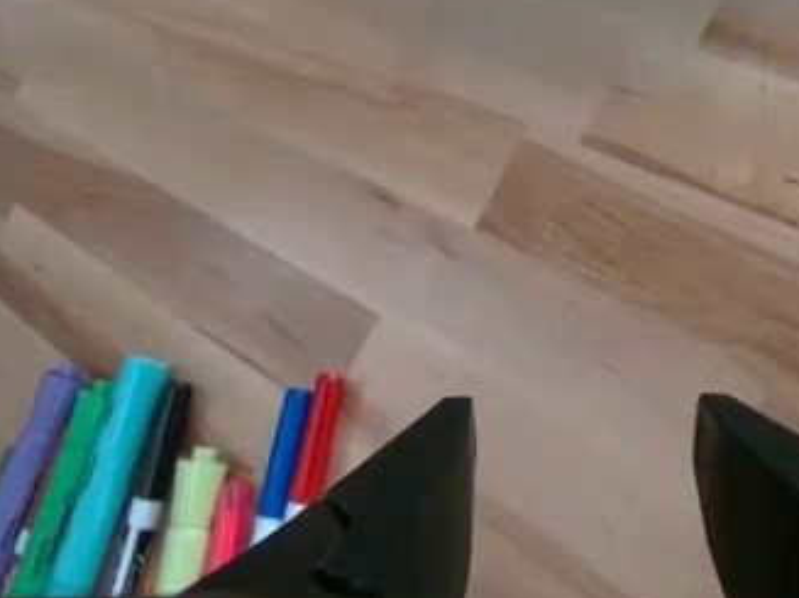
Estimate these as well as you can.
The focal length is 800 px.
Measuring the gap starting at the red marker at pixel [316, 452] and ending at the gripper, which direction would the ruler point, from the camera's view, right or left?
=> right
Two claims: the blue marker at pixel [299, 399] is to the left of the purple marker at pixel [1, 521], or the blue marker at pixel [299, 399] is to the right of the purple marker at pixel [1, 521], from the camera's view. Which direction appears in the false claim: left or right?
=> left
Drawing a vertical line through the purple marker at pixel [1, 521], how many of the red marker at pixel [316, 452] and the purple marker at pixel [1, 521] lie strictly to its right in the picture: none or one?
=> one
